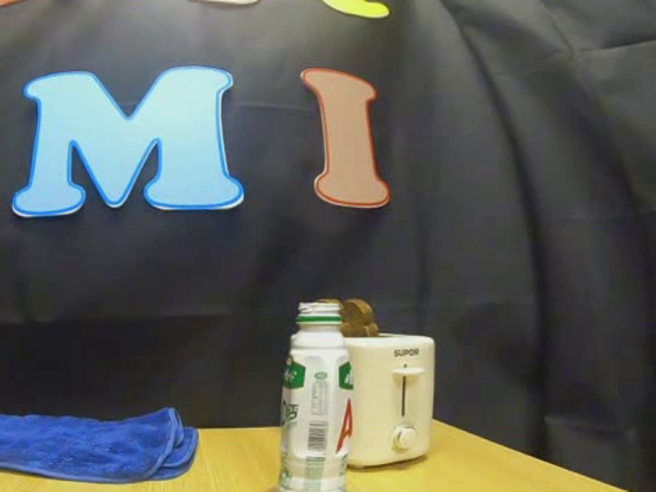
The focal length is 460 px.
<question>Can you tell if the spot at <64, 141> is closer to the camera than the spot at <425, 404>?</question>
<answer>No.</answer>
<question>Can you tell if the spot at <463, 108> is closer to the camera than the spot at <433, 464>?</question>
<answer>No.</answer>
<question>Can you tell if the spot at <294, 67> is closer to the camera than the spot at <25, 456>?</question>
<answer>No.</answer>
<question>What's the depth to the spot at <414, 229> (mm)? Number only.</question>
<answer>769</answer>
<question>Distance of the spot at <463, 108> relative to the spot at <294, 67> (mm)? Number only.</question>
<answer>340</answer>
